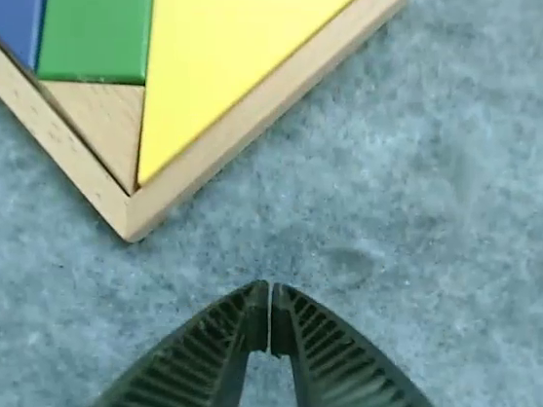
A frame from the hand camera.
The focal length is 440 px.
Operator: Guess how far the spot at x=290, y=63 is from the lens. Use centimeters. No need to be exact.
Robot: 14 cm.
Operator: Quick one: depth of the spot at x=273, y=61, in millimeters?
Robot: 137 mm.
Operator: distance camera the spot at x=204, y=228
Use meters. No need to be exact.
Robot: 0.14 m.
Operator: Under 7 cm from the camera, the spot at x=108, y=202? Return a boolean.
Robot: False
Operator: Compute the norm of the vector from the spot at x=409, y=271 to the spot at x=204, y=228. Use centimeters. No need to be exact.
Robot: 6 cm.
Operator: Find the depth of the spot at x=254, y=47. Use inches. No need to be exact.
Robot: 5 in.
